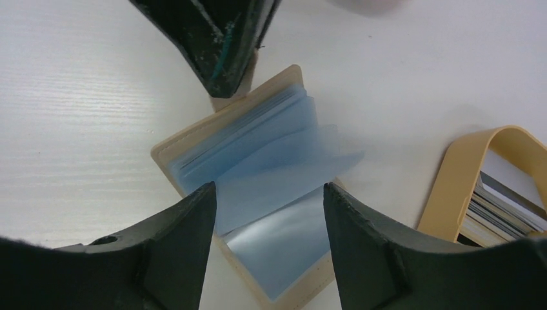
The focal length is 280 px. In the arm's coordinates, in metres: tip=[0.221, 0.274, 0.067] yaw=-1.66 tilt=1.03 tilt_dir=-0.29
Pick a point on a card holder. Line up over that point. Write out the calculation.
Card holder: pixel (258, 148)
Where the gripper would land: (245, 187)
Gap right in the image ≈ -0.002 m
Gap up in the image ≈ 0.023 m
Image right, in the arm's axes = (cos(yaw), sin(yaw)) = (cos(-1.66), sin(-1.66)) = (-0.089, -0.996)
Image up, in the arm's axes = (-sin(yaw), cos(yaw)) = (0.996, -0.089)
Move = gap right · image right + gap up · image up = -0.002 · (-0.089, -0.996) + 0.023 · (0.996, -0.089) = (0.023, 0.000) m
Goal = tip + move = (0.221, 0.274) + (0.023, 0.000) = (0.244, 0.274) m
Length of the move = √(0.023² + 0.000²) = 0.023 m
Lined up to begin with (within 0.02 m)? 0.023 ≥ 0.02, so no
